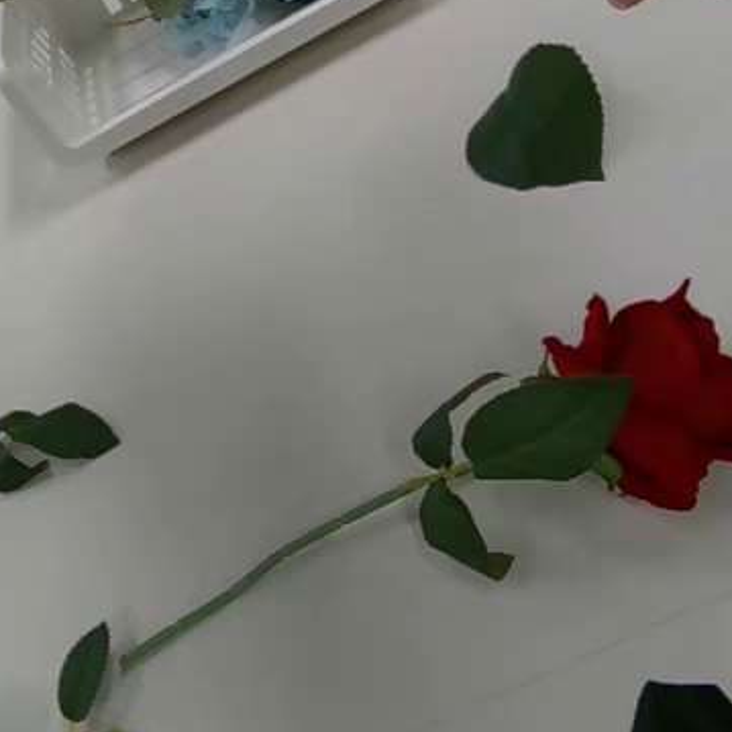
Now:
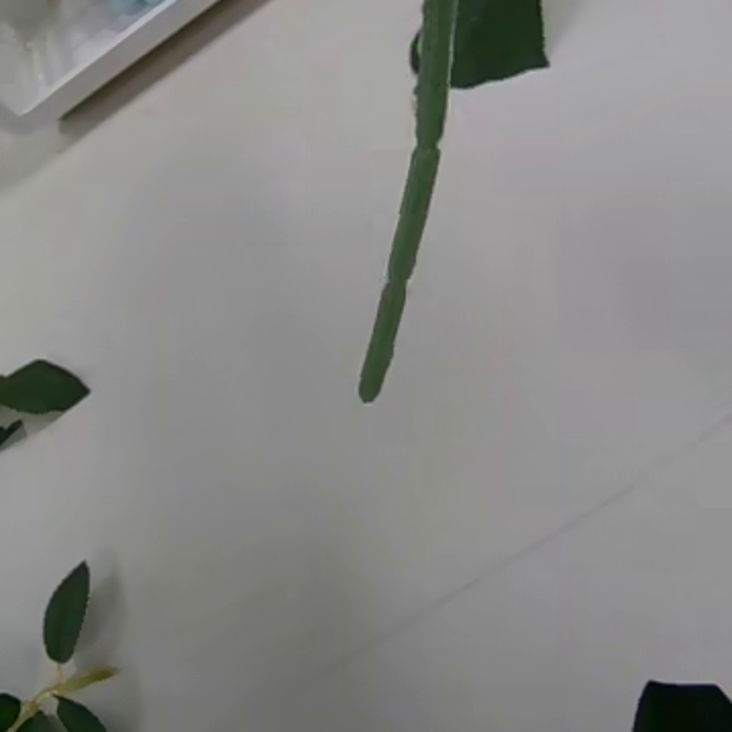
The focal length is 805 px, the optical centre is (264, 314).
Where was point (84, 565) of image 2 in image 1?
[104, 626]
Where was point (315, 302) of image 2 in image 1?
[353, 387]
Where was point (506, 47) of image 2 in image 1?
[565, 155]
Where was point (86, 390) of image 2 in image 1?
[116, 440]
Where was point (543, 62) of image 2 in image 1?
[598, 174]
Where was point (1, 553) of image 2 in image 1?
[19, 597]
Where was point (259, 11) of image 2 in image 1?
[318, 73]
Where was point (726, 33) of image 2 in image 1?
out of view
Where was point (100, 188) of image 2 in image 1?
[145, 232]
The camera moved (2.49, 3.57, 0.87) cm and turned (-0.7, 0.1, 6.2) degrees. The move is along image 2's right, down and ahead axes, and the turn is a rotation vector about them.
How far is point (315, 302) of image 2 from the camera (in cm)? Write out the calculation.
In image 1: (353, 387)
Lens distortion: small
Without the rotation = (353, 387) rotated by (0.7, -0.1, -6.2) degrees = (358, 367)
Parallax in y = 367 - 302 = 65 px
Pixels from centre = 367 - 314 = 53 px
Depth = (focal length * move down - pixels from centre * move ahead) / parallax = (805 * 3.57 - 53 * 0.87) / 65 = (2873.85 - 46.11) / 65 = 2827.74 / 65 = 43.5 cm
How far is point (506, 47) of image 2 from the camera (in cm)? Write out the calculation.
In image 1: (565, 155)
Lens distortion: small
Without the rotation = (565, 155) rotated by (0.7, -0.1, -6.2) degrees = (545, 113)
Parallax in y = 113 - 47 = 66 px
Pixels from centre = 113 - 314 = -201 px
Depth = (focal length * move down - pixels from centre * move ahead) / parallax = (805 * 3.57 - (-201) * 0.87) / 66 = (2873.85 - (-174.87)) / 66 = 3048.72 / 66 = 46.2 cm
